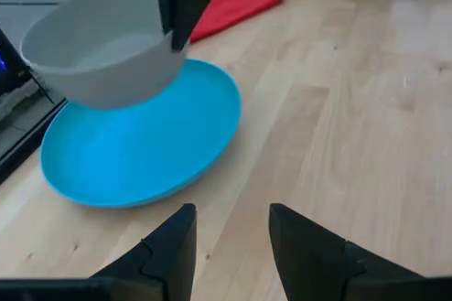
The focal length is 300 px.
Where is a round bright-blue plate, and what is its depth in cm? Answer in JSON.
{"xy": [125, 155], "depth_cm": 37.0}
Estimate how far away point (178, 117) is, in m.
0.395
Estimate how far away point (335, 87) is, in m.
0.377
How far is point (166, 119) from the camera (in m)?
0.398
